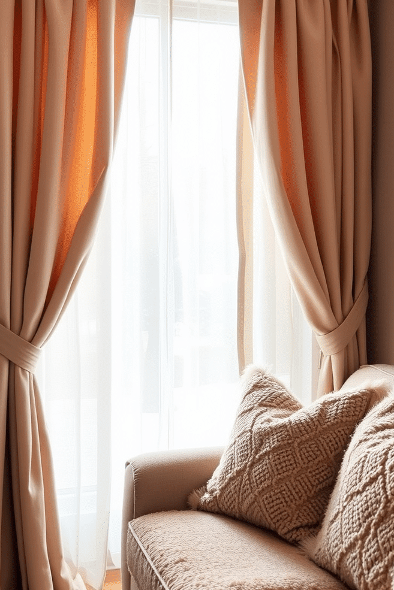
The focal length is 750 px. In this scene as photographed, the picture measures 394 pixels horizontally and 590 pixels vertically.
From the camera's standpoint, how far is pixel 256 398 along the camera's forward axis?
235cm

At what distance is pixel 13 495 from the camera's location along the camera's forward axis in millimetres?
2627

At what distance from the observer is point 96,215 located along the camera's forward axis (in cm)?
267

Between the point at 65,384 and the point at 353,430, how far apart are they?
116 cm

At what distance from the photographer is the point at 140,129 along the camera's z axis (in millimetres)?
2833

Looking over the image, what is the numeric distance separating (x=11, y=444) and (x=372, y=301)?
1552 millimetres

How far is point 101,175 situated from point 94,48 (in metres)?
0.47

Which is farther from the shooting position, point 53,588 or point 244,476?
point 53,588

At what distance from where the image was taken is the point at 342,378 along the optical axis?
299 centimetres

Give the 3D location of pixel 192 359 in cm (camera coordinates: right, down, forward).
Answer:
(-2, 25, 293)

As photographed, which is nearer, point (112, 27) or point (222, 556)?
point (222, 556)

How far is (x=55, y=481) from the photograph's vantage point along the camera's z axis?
2.76 metres

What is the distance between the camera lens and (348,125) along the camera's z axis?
2950 millimetres

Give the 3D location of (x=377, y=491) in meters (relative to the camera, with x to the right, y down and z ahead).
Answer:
(0.41, 0.45, 1.70)

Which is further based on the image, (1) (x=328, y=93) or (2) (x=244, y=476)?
(1) (x=328, y=93)

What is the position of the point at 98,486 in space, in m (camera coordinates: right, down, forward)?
(-0.37, 0.71, 2.79)

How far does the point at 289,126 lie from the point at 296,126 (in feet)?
0.11

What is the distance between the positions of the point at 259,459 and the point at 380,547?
1.81 feet

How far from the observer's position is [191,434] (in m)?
2.97

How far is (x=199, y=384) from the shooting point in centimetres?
295

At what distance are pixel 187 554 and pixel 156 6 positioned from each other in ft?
6.54
